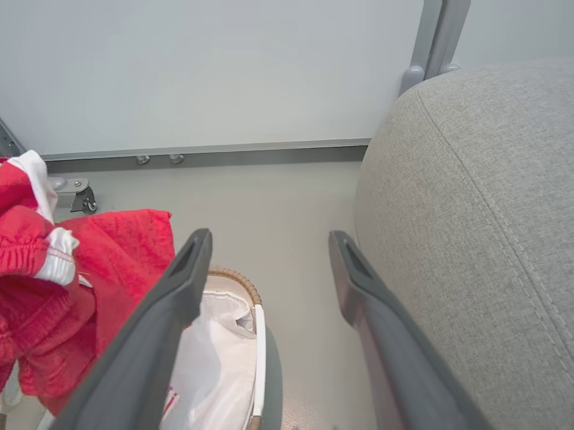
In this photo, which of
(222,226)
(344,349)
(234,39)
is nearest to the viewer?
(344,349)

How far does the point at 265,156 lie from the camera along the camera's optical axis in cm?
78.5

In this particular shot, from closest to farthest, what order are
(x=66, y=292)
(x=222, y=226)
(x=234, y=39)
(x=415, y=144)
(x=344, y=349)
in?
(x=66, y=292)
(x=415, y=144)
(x=344, y=349)
(x=234, y=39)
(x=222, y=226)

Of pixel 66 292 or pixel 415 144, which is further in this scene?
pixel 415 144

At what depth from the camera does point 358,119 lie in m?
0.656

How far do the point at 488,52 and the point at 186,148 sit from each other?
2.128 feet

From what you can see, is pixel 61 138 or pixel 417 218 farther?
pixel 61 138

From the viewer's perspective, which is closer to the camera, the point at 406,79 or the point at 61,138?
the point at 406,79

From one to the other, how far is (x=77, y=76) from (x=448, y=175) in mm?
700

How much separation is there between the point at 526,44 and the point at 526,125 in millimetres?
457

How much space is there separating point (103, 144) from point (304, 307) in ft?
2.048

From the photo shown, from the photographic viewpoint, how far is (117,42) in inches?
20.57

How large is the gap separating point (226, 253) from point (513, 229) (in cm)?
47.4

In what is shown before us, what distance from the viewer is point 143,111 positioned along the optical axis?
2.072 feet

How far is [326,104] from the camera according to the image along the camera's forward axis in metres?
0.628

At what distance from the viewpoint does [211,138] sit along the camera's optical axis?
0.689 meters

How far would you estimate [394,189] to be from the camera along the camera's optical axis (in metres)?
0.304

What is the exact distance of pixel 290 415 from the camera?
15.76 inches

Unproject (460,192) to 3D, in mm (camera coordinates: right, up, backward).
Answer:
(130, 17, -232)

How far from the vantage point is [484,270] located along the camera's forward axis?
0.196 m

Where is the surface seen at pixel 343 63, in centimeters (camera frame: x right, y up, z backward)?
(10.7, 28.8, -56.7)

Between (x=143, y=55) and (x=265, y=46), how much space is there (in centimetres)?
23.8

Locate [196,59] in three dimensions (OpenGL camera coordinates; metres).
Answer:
(-0.175, 0.303, -0.553)
